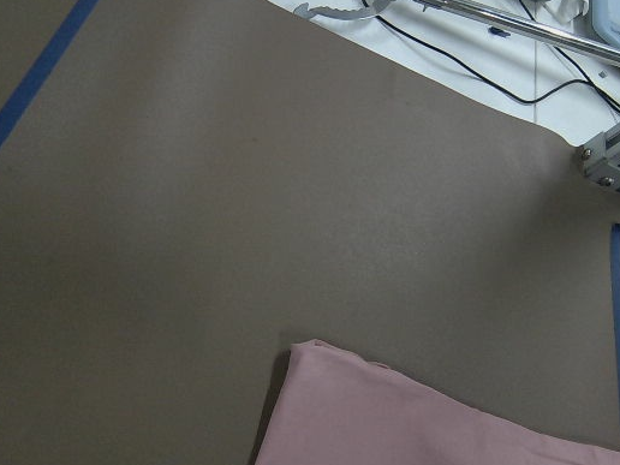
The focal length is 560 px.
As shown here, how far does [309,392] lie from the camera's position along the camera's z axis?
28.6cm

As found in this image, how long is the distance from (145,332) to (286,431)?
0.083m

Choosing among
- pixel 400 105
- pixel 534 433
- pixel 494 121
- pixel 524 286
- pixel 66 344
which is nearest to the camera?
pixel 66 344

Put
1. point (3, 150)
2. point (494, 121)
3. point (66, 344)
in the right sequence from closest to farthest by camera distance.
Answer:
point (66, 344) < point (3, 150) < point (494, 121)

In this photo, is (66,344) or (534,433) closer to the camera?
(66,344)

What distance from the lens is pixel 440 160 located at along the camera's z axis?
1.268ft

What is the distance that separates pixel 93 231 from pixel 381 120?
202mm

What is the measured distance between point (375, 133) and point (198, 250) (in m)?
0.150

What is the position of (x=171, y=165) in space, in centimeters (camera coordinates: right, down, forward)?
(-7.7, -3.7, 31.2)

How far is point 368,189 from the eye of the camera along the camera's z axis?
1.160ft

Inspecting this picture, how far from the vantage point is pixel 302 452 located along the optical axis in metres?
0.272

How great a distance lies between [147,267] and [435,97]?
246 millimetres

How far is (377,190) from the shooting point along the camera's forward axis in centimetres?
35.6

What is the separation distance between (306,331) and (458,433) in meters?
0.100

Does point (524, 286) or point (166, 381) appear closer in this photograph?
point (166, 381)

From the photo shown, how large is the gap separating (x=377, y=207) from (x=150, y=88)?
15.4 cm

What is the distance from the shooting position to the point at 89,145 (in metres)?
0.299

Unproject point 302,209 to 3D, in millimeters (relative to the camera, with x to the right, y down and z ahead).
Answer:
(-5, -14, 330)

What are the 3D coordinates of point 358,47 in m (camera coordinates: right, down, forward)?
(0.036, -0.136, 0.405)

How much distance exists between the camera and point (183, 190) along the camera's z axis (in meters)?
0.308

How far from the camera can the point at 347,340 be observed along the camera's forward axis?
30.6 centimetres

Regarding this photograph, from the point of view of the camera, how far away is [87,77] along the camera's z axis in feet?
1.036

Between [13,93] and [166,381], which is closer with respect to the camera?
[166,381]
